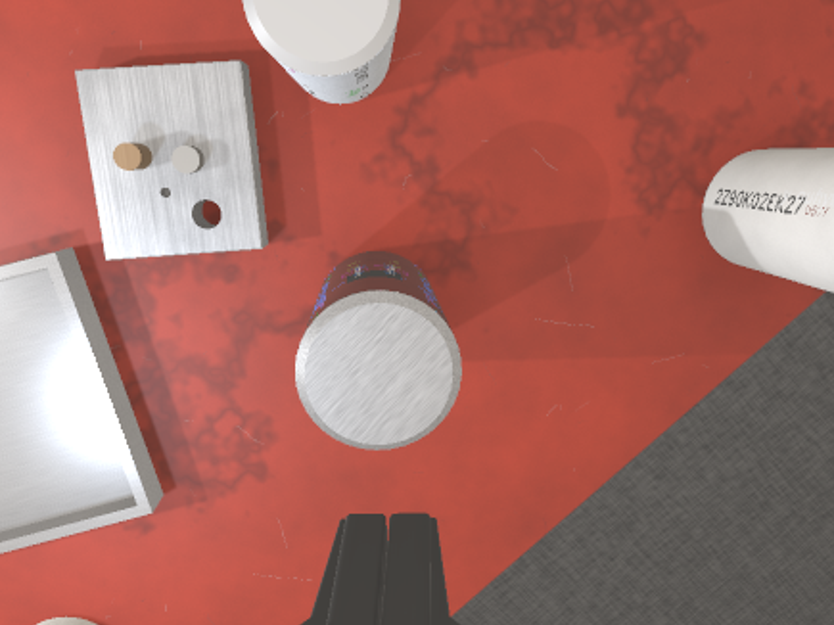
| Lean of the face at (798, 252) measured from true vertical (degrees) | 0 |
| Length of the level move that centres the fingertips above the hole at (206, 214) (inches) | 4 |
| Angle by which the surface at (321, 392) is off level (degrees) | 0 |
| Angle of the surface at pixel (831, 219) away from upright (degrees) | 1 |
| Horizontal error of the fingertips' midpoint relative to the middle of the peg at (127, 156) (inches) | 6 |
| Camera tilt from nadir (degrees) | 13 |
